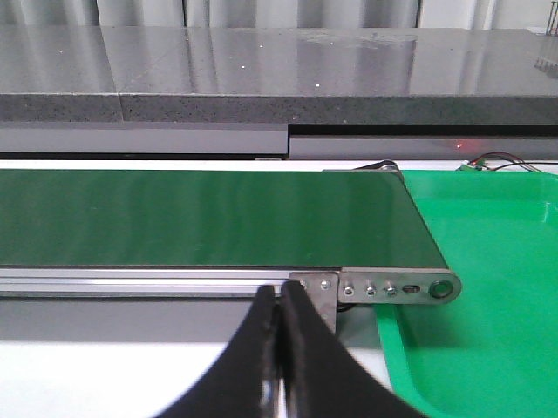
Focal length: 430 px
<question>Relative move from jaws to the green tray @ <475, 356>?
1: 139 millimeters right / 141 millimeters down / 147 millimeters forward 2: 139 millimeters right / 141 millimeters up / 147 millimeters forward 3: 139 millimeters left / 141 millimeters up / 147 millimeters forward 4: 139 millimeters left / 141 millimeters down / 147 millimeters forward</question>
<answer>1</answer>
